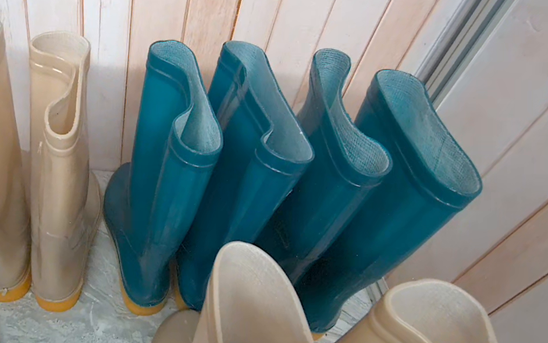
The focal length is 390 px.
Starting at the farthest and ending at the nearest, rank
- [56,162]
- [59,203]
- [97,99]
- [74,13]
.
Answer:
[97,99] → [74,13] → [59,203] → [56,162]

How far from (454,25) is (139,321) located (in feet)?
1.730

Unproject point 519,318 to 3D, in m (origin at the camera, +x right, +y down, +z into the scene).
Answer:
(0.252, 0.154, 0.525)

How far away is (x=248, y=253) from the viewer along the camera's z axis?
22.9 cm

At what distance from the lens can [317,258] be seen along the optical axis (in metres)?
0.425

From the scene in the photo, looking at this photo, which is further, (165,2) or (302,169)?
(165,2)

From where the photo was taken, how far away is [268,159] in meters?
0.322

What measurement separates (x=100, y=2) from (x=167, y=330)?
40.3 centimetres

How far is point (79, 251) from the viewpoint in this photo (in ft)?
1.323

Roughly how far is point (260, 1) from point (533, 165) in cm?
35.1

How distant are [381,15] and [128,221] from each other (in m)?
0.408

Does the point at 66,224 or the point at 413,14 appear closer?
the point at 66,224

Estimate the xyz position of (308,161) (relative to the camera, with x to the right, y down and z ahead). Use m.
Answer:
(0.022, -0.006, 0.323)

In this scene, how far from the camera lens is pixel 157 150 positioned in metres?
0.393

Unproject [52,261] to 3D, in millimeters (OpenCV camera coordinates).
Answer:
(-229, 86, 360)

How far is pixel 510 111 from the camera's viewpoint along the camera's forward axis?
1.891 feet

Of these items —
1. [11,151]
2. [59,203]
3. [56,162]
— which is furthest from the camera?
[11,151]

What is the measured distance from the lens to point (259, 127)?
34.7 cm

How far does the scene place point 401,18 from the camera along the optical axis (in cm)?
60.7

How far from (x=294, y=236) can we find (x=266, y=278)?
170 mm

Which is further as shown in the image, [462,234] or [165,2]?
[462,234]

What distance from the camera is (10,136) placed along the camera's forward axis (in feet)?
1.099

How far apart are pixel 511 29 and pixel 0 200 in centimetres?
60.1
